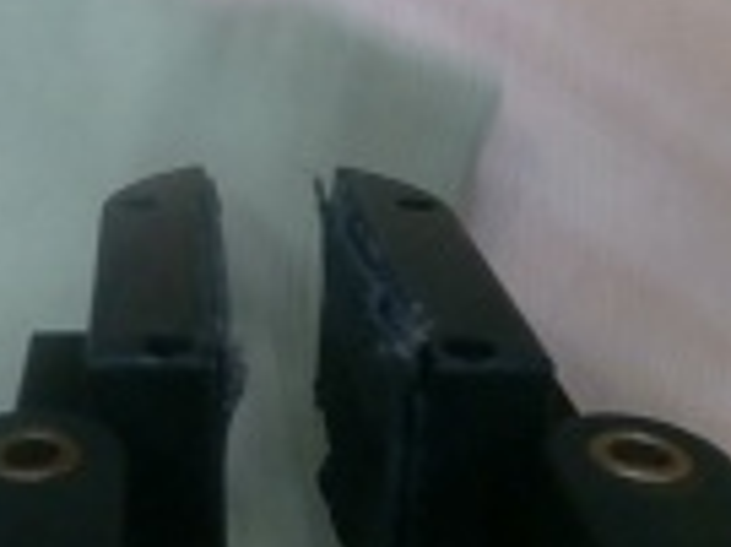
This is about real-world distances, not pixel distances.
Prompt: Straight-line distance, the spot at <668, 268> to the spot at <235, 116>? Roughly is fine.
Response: 5 centimeters

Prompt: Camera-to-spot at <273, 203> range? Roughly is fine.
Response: 12 centimeters

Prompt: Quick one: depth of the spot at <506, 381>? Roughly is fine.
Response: 8 centimeters

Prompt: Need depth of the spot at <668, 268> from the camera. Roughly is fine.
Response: 14 centimeters

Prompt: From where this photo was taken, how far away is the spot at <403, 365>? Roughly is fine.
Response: 8 centimeters

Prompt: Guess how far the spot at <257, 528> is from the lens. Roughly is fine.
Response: 10 centimeters

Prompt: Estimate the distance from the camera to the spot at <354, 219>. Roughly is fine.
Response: 10 centimeters

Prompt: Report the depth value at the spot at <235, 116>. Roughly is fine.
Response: 12 centimeters

